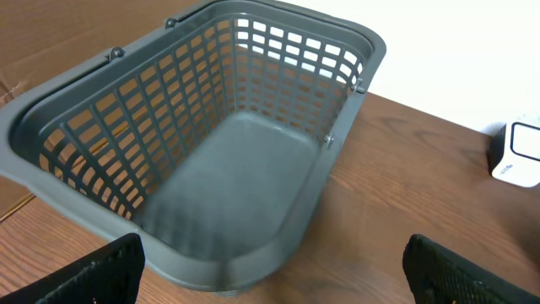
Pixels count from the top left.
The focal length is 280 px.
**Say the depth of the surface at (444,220). Answer in mm.**
523 millimetres from the camera.

**I'm trying to figure out if the surface at (45,28) or the surface at (391,129) is closer to the camera. Which?**
The surface at (45,28) sits closer.

**Can you tell how far the surface at (159,46) is from the camera, in mm?**
About 392 millimetres from the camera.

**Along the viewing direction, how far away is the surface at (467,84), in mm?**
It's 640 millimetres away.

